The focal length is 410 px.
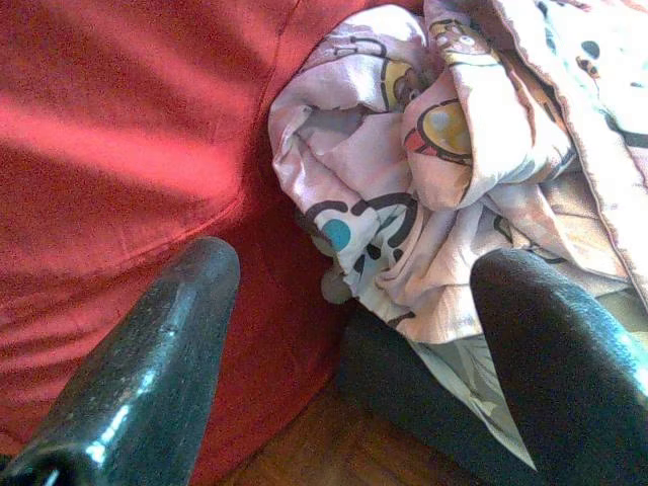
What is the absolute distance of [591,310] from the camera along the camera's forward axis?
0.230 feet

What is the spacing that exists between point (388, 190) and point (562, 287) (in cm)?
27.0

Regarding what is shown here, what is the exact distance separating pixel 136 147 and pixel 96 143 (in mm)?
25

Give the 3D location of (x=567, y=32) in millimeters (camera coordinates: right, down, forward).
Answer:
(213, -183, 355)

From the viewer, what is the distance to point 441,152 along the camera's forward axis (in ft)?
0.97

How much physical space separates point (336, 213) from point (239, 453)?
1.347 ft

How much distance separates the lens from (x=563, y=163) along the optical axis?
0.31 meters

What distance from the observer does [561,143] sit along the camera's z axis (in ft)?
0.99

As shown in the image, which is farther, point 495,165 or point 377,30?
point 377,30

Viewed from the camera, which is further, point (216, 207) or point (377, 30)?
point (377, 30)

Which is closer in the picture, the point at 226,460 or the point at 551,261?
the point at 551,261

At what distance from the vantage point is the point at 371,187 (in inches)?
13.37

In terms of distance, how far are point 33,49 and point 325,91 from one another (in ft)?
0.75

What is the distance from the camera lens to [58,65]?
16.0 cm

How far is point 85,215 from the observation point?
218 mm

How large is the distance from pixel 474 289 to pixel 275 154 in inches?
10.72

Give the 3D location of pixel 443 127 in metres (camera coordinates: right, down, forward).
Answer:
(0.088, -0.084, 0.300)

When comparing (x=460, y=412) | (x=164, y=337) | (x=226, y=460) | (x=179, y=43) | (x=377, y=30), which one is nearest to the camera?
(x=164, y=337)

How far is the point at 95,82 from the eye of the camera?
177mm

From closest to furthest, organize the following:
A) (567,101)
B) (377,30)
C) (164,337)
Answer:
(164,337)
(567,101)
(377,30)

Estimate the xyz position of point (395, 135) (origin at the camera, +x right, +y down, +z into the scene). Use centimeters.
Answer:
(6.1, -9.1, 35.0)

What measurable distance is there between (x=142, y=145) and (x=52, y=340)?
150mm

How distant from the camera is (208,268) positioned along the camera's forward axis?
0.276 ft
